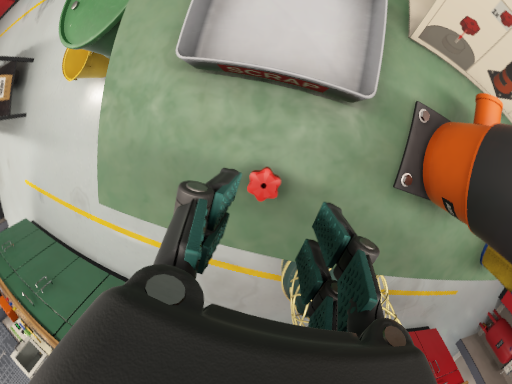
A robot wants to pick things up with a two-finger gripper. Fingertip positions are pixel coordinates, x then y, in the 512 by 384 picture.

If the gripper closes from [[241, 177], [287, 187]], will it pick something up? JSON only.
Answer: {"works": true}

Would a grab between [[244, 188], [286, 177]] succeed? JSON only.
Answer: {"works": true}

